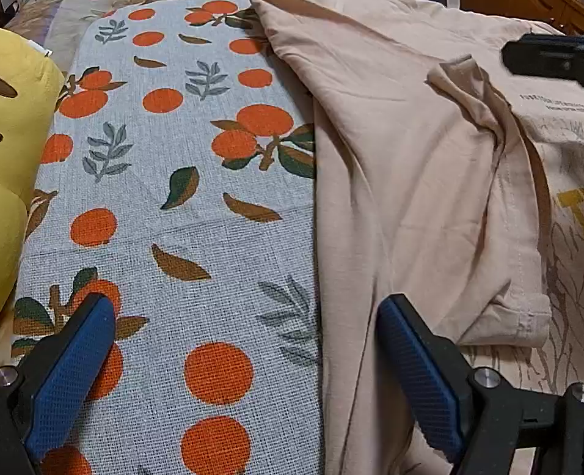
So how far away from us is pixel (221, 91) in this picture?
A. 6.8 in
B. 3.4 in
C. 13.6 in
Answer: A
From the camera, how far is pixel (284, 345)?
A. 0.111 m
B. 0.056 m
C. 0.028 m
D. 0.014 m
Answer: A
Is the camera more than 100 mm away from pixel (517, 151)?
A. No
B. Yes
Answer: B
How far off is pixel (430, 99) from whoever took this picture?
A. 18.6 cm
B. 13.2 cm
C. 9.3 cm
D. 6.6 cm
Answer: A
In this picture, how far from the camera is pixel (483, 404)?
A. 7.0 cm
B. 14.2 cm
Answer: A
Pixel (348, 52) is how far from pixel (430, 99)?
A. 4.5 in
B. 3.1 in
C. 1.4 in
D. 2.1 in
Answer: D
